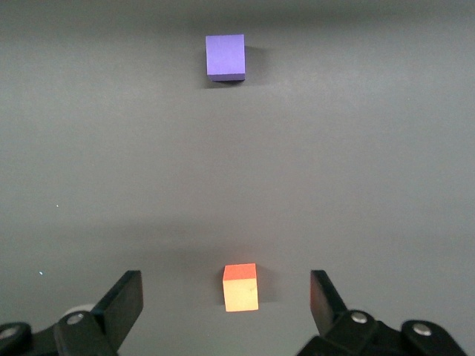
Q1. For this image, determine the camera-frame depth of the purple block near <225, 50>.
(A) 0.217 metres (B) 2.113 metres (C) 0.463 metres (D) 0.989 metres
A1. C

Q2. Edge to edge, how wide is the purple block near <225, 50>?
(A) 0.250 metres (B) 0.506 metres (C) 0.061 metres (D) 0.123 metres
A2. C

